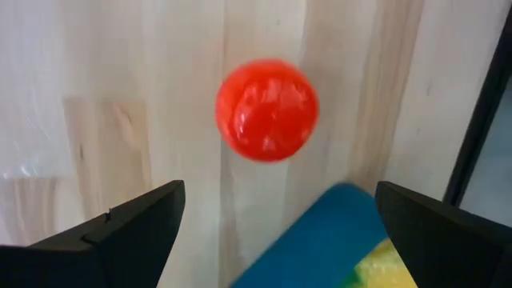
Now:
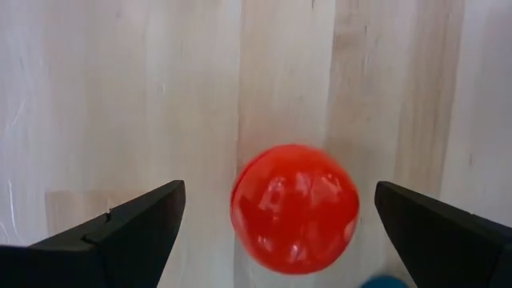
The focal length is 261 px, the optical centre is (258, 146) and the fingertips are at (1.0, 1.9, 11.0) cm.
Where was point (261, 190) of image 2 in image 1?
[238, 95]
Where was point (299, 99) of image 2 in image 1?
[277, 23]
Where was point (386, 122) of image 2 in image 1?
[356, 51]
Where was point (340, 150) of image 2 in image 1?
[312, 73]
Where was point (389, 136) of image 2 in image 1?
[357, 64]
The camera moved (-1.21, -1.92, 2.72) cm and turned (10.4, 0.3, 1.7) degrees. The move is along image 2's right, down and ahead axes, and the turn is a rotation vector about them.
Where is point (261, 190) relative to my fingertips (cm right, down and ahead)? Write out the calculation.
Match in image 1: (238, 95)
Lens distortion: small
With the camera's turn undone = (238, 95) rotated by (-10.4, -0.3, -1.7) degrees = (236, 144)
Parallax in y = 144 - 190 = -46 px
Pixels from centre = 144 - 146 = -2 px
Depth = (focal length * move down - pixels from centre * move ahead) / parallax = (261 * (-1.92) - (-2) * 2.72) / (-46) = (-501.12 - (-5.44)) / (-46) = -495.68 / (-46) = 10.8 cm
Right of the camera = (x - centre x) * depth / focal length = (261 - 258) * 10.8 / 261 = 0.1 cm
Down from the camera = (y - centre y) * depth / focal length = (190 - 146) * 10.8 / 261 = 1.8 cm
Offset = (right, down, depth) - fingertips = (0.1, 1.8, 10.8) - (1.0, 1.9, 11.0) = (-0.9, -0.1, -0.2) cm
Between the fingers? yes
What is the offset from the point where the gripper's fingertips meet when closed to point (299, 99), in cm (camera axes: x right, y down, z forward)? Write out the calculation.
Match in image 1: (277, 23)
Lens distortion: small
With the camera's turn undone = (277, 23) rotated by (-10.4, -0.3, -1.7) degrees = (272, 76)
Parallax in x = 272 - 299 = -27 px
Pixels from centre = 272 - 258 = 14 px
Depth = (focal length * move right - pixels from centre * move ahead) / parallax = (261 * (-1.21) - 14 * 2.72) / (-27) = (-315.81 - 38.08) / (-27) = -353.89 / (-27) = 13.1 cm
Right of the camera = (x - centre x) * depth / focal length = (299 - 258) * 13.1 / 261 = 2.1 cm
Down from the camera = (y - centre y) * depth / focal length = (99 - 146) * 13.1 / 261 = -2.4 cm
Offset = (right, down, depth) - fingertips = (2.1, -2.4, 13.1) - (1.0, 1.9, 11.0) = (1.1, -4.3, 2.1) cm
Between the fingers? no
